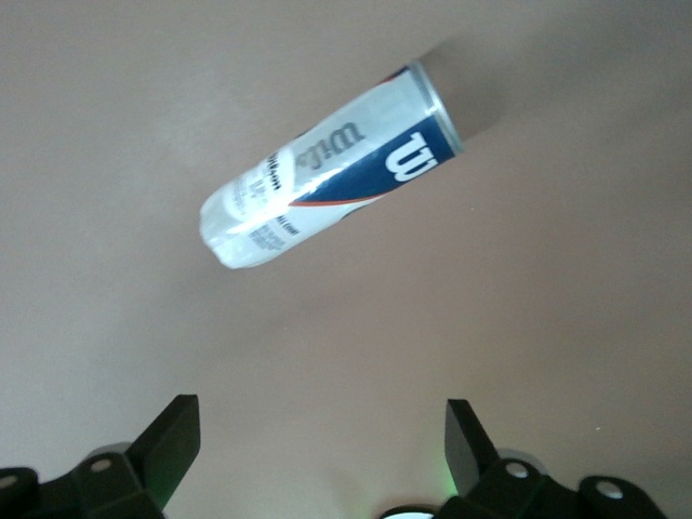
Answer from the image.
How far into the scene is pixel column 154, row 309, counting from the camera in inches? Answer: 18.6 inches
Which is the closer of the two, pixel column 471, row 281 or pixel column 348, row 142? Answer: pixel column 348, row 142
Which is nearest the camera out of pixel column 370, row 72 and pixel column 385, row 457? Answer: pixel column 370, row 72
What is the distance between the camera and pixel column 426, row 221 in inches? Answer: 15.3 inches
